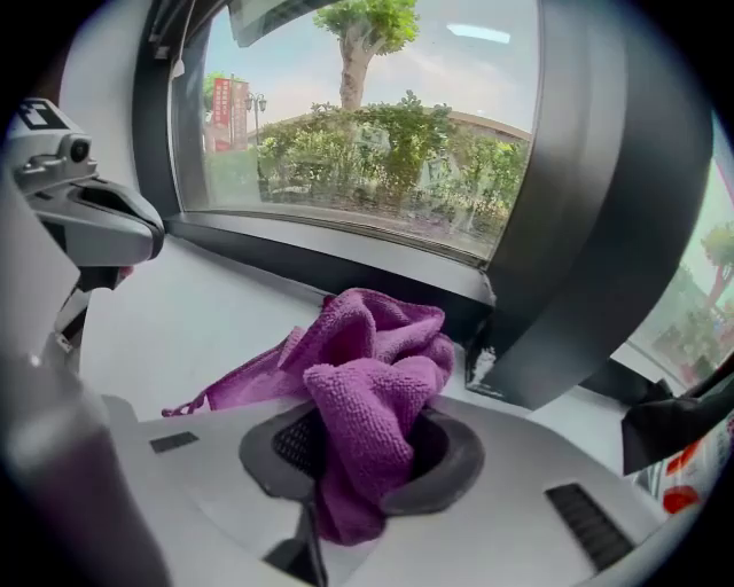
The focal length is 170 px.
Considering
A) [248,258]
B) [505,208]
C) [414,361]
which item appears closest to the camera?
[414,361]

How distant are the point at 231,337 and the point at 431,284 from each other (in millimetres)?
182

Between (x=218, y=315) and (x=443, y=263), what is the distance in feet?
0.790

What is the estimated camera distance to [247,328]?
144mm

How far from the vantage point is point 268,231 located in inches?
7.72

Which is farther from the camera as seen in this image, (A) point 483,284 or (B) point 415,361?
(A) point 483,284

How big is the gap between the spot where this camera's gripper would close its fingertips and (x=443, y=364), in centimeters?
5.9

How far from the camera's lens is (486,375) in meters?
0.096

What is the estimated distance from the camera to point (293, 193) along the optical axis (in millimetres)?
238

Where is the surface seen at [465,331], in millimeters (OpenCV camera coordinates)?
(86, 30, 138)

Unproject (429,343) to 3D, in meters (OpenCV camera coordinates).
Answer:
(0.040, 0.030, 0.106)

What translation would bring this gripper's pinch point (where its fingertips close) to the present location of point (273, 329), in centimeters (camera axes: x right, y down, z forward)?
(-7.8, -2.4, 3.9)

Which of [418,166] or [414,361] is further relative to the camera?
[418,166]

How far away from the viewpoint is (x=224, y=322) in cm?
14.5

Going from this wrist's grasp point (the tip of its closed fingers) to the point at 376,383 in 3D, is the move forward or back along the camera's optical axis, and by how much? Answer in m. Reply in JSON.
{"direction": "back", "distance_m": 0.041}

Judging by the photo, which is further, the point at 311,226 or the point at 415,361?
the point at 311,226

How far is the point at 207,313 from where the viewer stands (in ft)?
0.497

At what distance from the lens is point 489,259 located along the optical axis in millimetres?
158

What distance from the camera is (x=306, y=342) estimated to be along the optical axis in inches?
3.55

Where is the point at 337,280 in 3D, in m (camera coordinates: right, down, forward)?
(-0.028, -0.017, 0.166)

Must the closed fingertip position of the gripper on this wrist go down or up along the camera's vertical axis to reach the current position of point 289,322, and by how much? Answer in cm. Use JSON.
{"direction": "up", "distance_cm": 2.9}

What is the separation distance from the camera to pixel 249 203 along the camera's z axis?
11.22 inches

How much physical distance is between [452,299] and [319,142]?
25.1 cm

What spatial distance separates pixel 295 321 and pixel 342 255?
76mm

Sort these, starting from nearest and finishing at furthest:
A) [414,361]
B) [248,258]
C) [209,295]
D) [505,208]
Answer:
1. [414,361]
2. [505,208]
3. [209,295]
4. [248,258]

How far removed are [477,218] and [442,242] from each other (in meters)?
0.048

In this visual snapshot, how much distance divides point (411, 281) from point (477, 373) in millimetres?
84
